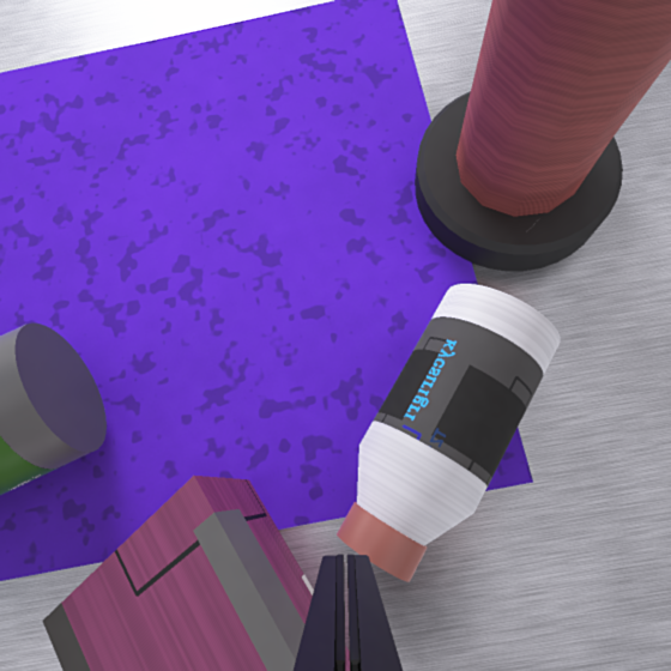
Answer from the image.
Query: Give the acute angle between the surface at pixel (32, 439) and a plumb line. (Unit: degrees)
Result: 40
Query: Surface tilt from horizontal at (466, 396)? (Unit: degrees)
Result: 3
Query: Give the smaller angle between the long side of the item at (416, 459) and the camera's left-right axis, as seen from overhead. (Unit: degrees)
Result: 59
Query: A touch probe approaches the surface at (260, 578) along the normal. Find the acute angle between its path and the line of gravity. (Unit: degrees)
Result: 90
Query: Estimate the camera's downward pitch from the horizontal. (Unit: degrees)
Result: 73
